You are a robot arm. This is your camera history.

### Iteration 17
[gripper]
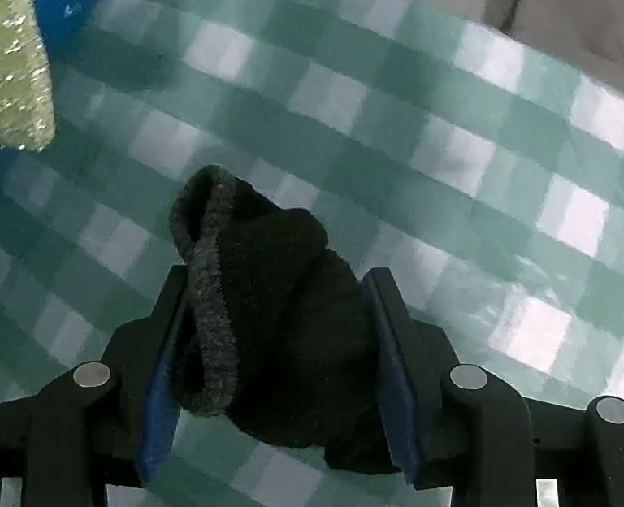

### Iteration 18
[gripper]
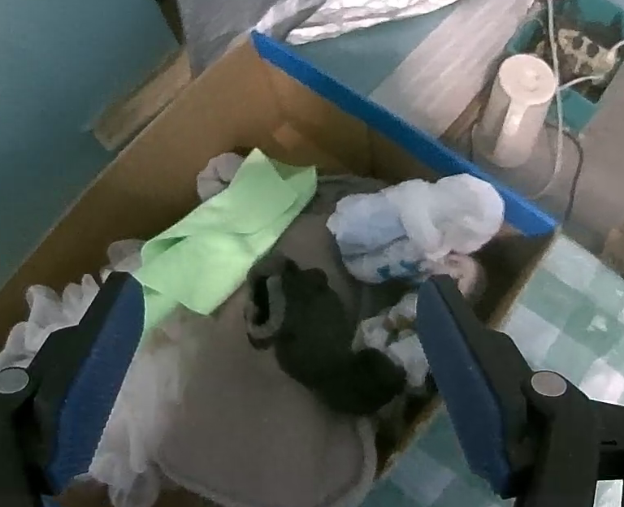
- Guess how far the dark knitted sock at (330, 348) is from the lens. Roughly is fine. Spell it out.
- twenty-two centimetres
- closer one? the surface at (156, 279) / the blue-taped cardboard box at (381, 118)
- the surface at (156, 279)
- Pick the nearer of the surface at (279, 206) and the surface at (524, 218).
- the surface at (524, 218)
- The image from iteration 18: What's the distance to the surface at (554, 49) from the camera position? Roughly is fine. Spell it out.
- one hundred one centimetres
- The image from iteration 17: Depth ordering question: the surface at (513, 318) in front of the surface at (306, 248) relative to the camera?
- no
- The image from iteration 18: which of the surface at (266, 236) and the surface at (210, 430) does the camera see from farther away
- the surface at (266, 236)
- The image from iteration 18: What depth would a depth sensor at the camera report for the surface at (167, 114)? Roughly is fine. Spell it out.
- twenty-nine centimetres
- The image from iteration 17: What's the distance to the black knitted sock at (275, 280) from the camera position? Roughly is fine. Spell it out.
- ten centimetres
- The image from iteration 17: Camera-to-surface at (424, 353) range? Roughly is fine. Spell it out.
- nine centimetres
